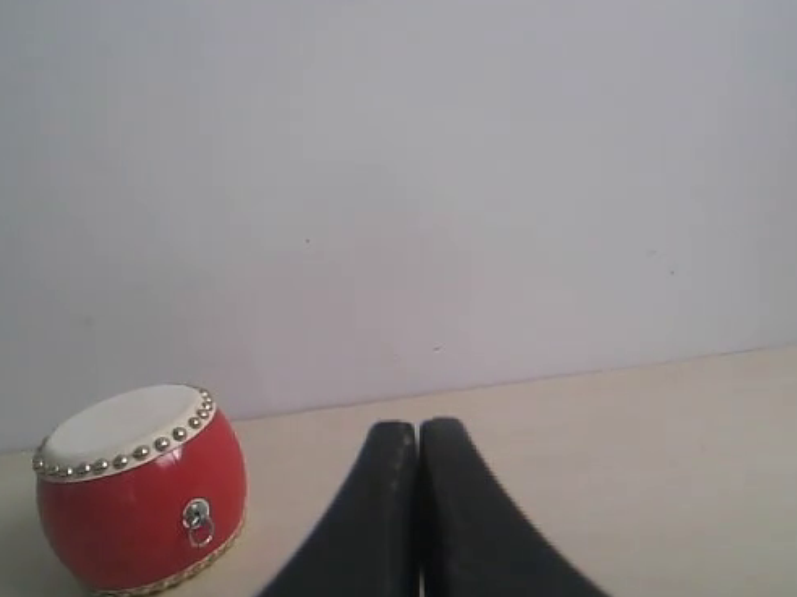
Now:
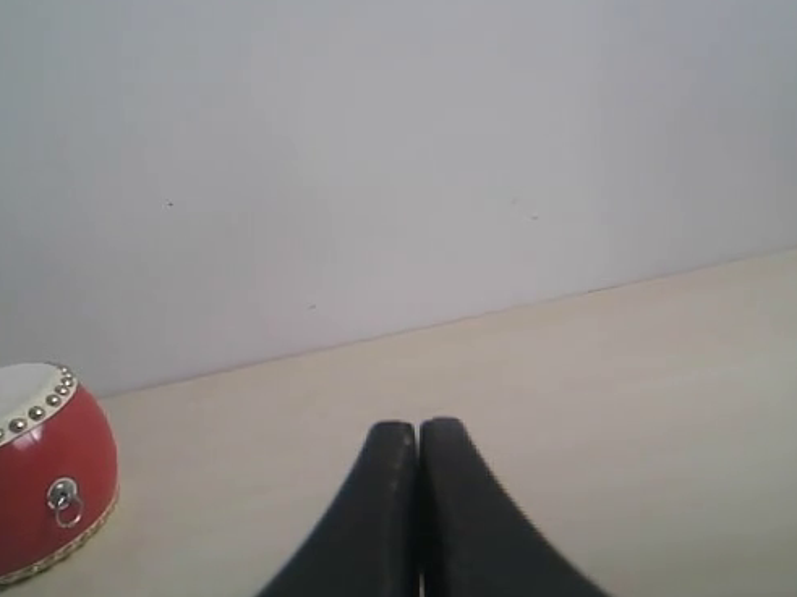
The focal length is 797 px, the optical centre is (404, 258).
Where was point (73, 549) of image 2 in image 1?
[201, 568]
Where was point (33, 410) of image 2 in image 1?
[176, 430]
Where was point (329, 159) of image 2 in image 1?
[463, 204]
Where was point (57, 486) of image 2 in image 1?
[192, 505]
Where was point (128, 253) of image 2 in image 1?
[267, 285]
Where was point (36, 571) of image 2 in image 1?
[166, 586]
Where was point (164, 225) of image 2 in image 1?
[302, 261]
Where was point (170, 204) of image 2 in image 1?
[309, 241]
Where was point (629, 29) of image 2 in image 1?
[784, 85]
